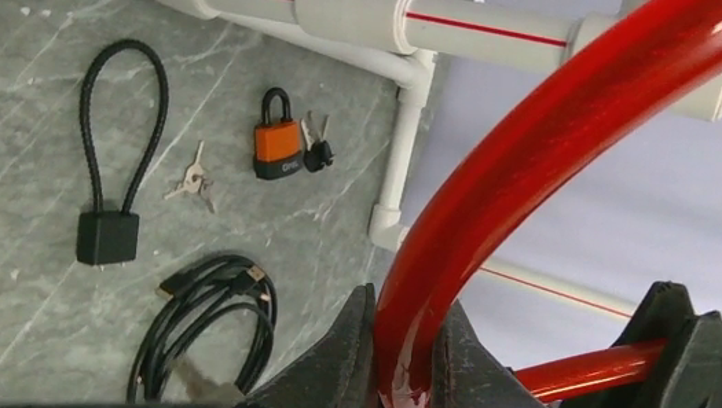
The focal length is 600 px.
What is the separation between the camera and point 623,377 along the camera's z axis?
19.1 cm

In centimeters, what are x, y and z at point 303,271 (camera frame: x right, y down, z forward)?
(-5.8, 7.0, 62.6)

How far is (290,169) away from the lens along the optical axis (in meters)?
0.522

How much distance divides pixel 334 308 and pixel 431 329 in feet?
2.012

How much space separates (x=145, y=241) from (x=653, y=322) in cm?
35.2

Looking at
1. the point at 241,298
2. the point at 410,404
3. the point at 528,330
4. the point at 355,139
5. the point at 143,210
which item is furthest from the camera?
the point at 528,330

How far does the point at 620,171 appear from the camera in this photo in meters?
0.746

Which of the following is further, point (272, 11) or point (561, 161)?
point (272, 11)

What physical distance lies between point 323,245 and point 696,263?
456 mm

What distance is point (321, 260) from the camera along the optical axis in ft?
2.145

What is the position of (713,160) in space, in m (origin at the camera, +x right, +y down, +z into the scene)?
(0.445, -0.057, 0.702)

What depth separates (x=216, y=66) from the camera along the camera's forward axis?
0.453 metres

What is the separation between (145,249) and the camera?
1.445 ft

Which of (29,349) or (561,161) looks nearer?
(561,161)

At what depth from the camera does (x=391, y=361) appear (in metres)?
0.111

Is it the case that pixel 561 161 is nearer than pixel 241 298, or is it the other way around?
pixel 561 161

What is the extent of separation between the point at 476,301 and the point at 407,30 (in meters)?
0.563

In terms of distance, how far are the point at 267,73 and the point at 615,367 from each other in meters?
0.384

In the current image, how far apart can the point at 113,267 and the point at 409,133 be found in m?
0.382

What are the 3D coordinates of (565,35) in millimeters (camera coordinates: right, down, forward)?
(85, -71, 242)

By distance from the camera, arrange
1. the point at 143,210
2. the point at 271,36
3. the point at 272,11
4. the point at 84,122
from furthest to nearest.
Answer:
the point at 271,36 > the point at 143,210 > the point at 84,122 > the point at 272,11

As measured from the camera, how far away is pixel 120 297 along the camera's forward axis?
1.420ft

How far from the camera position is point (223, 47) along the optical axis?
1.487 ft
